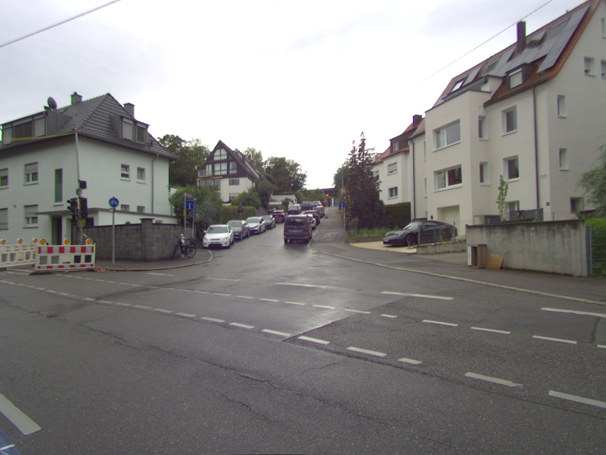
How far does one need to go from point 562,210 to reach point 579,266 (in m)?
13.8

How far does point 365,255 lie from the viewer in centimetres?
1882

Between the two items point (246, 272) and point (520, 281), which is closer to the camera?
point (520, 281)

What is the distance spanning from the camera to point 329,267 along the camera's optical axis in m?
14.5

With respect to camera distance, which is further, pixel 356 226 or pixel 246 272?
pixel 356 226

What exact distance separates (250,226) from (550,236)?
26.5 metres

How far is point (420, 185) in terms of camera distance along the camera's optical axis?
32.9 m

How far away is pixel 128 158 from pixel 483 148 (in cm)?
2483

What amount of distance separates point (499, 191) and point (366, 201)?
9.59 meters

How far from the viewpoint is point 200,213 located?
26631 millimetres

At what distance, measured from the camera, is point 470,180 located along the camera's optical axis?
25.7m

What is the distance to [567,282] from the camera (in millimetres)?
9617

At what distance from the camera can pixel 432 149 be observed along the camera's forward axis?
29.2 m

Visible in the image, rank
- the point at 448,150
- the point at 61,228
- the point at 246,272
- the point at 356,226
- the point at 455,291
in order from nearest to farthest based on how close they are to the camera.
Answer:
the point at 455,291
the point at 246,272
the point at 61,228
the point at 448,150
the point at 356,226

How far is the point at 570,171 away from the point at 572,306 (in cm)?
1952

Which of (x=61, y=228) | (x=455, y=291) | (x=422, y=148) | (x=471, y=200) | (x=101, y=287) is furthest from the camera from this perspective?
(x=422, y=148)

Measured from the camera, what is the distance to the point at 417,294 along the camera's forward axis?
849cm

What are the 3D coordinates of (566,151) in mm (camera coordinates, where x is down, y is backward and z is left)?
(-4233, -22974, -15120)

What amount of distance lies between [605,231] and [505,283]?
3875 mm

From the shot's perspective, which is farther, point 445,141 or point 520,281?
point 445,141

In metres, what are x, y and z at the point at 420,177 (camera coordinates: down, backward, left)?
(-4.13, -32.91, -9.93)

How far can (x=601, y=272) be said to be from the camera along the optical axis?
36.2 feet

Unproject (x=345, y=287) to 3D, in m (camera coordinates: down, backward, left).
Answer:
(1.46, -9.62, -1.07)
